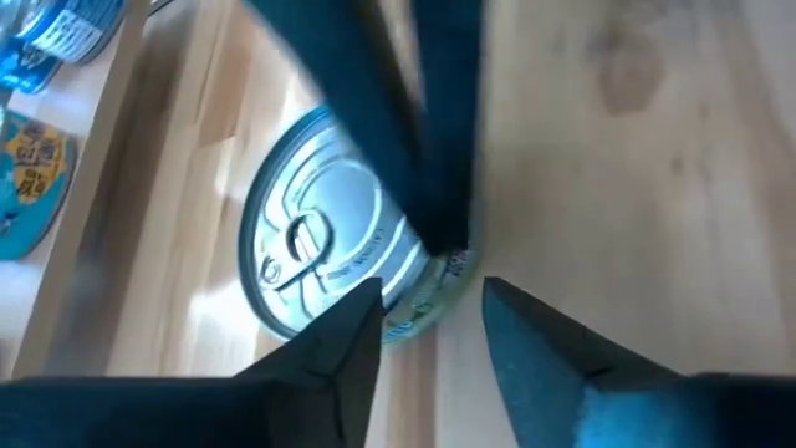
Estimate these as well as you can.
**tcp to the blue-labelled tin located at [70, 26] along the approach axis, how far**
178 millimeters

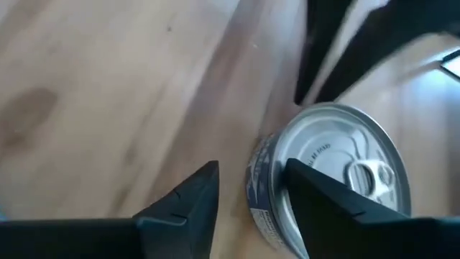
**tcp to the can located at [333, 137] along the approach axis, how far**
8 millimeters

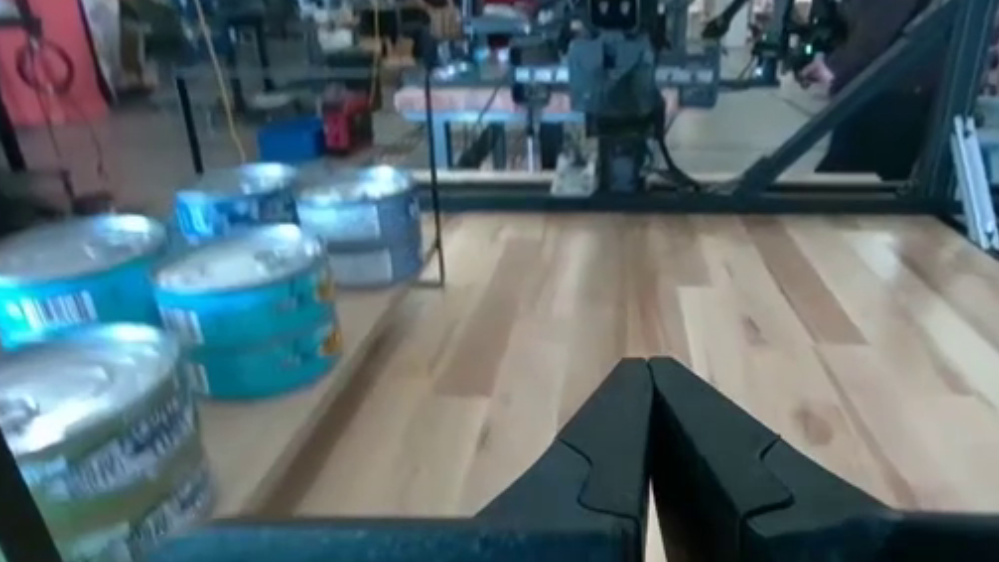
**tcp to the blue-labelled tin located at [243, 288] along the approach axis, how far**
188 millimeters

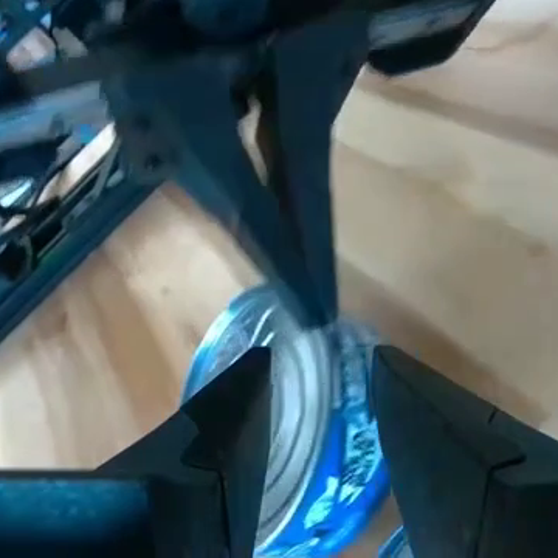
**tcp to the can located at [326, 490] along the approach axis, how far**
9 millimeters

